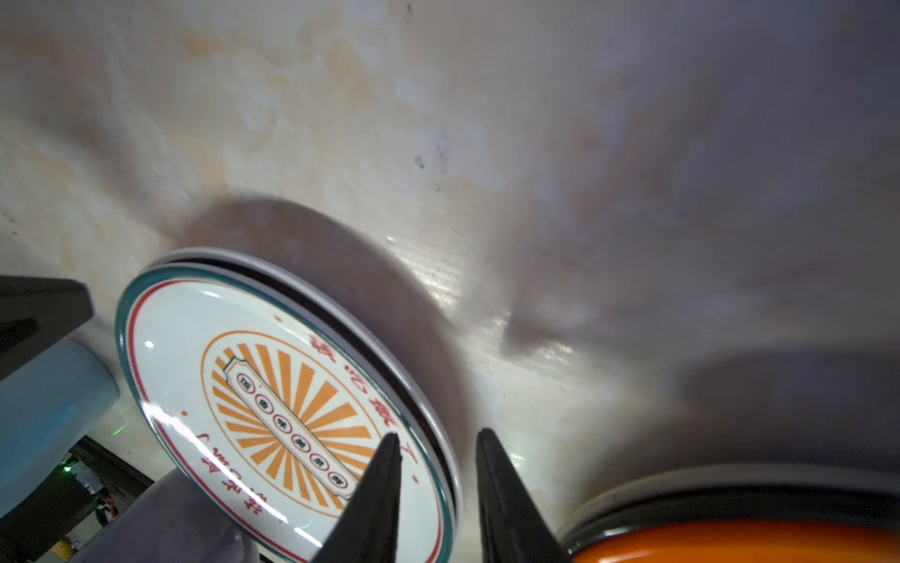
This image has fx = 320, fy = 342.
Pushing the orange plate at pixel (736, 542) to the orange-sunburst white plate at pixel (270, 415) moves it, in depth from the camera, farther
The side of the image the orange-sunburst white plate at pixel (270, 415) must move toward to reach the orange plate at pixel (736, 542) is the right.
